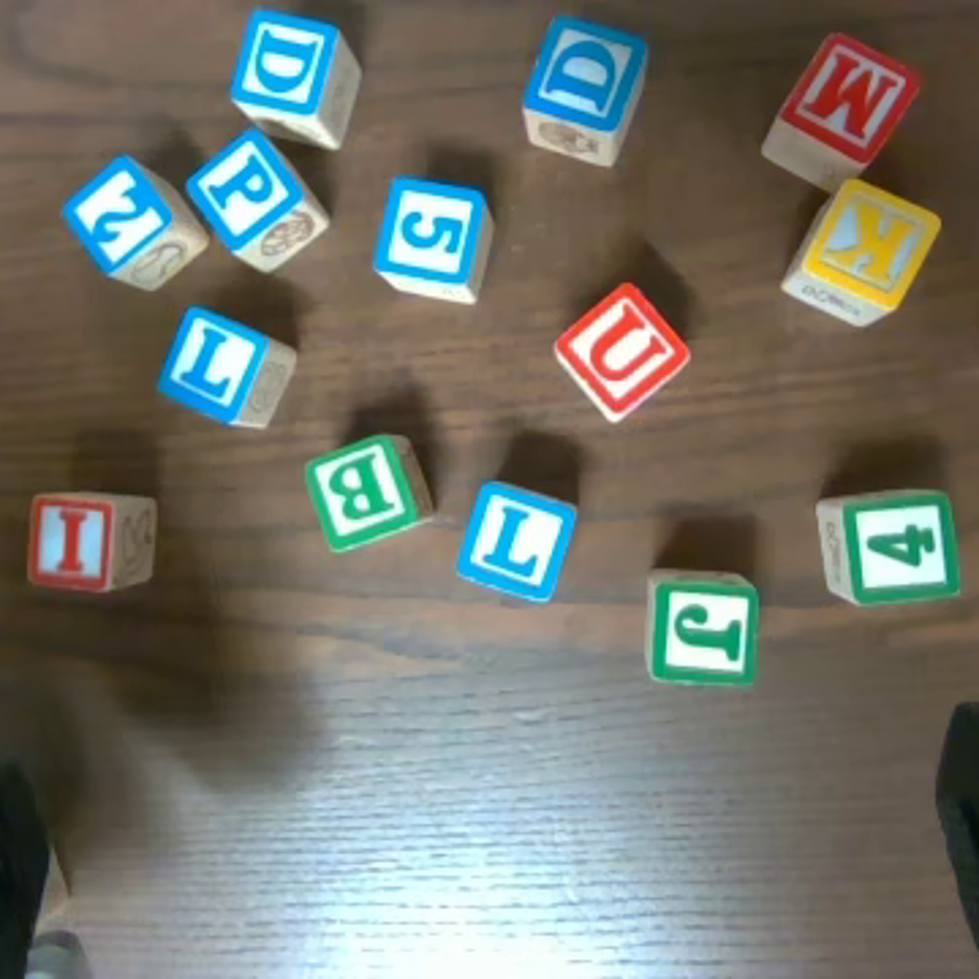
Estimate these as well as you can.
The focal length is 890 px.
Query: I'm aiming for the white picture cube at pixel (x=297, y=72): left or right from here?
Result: left
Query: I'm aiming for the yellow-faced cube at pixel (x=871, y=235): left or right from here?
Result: right
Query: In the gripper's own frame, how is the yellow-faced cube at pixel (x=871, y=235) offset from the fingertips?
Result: right by 118 mm, up by 31 mm, forward by 192 mm
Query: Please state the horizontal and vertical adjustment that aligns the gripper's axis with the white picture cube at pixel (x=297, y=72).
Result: left by 54 mm, up by 75 mm
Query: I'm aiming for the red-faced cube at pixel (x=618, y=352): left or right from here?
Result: right
